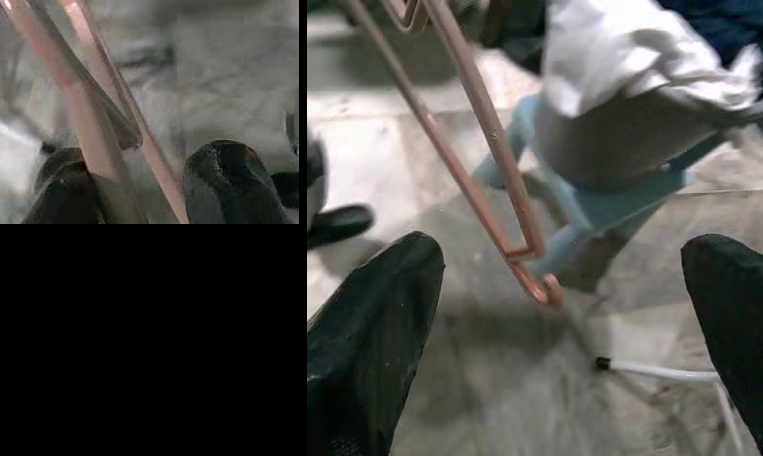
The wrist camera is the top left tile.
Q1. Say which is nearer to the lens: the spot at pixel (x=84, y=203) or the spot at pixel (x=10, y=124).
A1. spot at pixel (x=84, y=203)

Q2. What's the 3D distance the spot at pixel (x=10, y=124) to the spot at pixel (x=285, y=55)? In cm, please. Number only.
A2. 65.1

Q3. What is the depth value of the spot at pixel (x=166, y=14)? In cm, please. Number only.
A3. 106.4

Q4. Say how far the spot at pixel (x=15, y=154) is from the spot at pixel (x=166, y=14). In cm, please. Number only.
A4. 50.0

